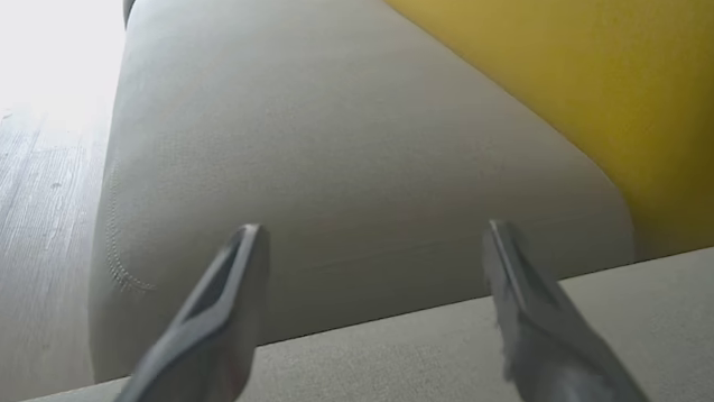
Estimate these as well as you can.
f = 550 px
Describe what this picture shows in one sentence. Two grey gripper fingers reach over a smooth, light grey padded surface with stitching, next to a yellow surface, with a pale wood-look floor at the left.
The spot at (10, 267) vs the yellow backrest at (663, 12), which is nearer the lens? yellow backrest at (663, 12)
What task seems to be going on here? No clear task can be seen; the open gripper is just held over the padded surface with nothing in its grasp.
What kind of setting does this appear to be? Indoors, at what looks like upholstered seating
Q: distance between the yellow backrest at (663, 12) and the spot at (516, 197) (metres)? 0.243
